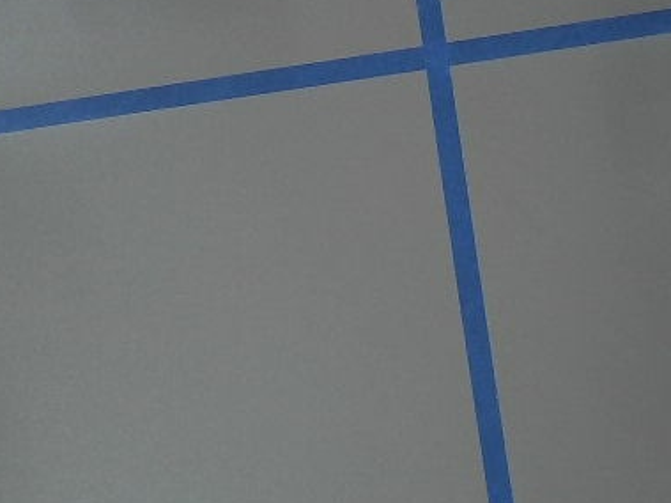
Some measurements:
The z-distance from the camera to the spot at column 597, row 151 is 33 cm.
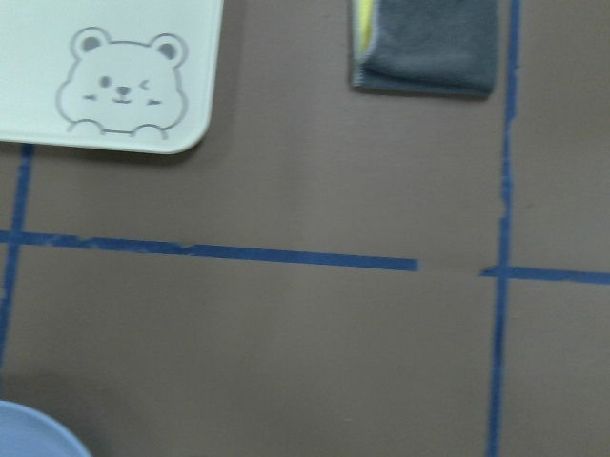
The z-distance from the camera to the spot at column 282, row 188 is 36 cm.
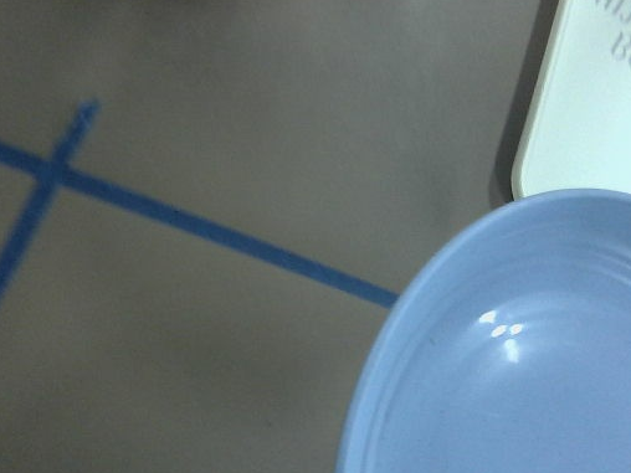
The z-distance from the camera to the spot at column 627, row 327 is 22 cm.
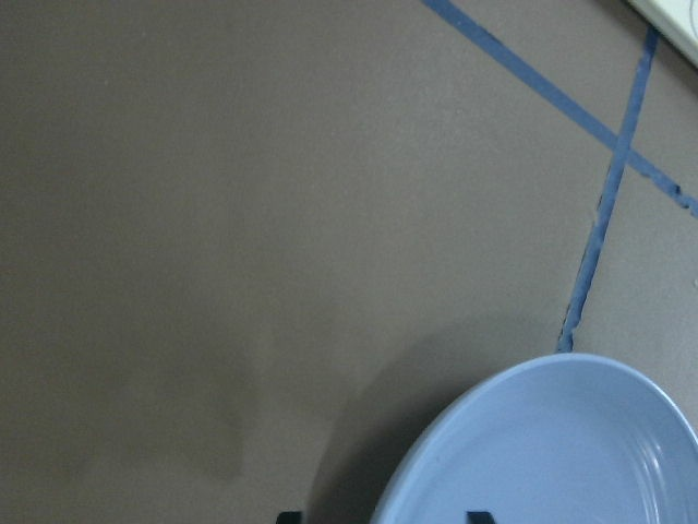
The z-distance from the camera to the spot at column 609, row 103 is 27 cm.
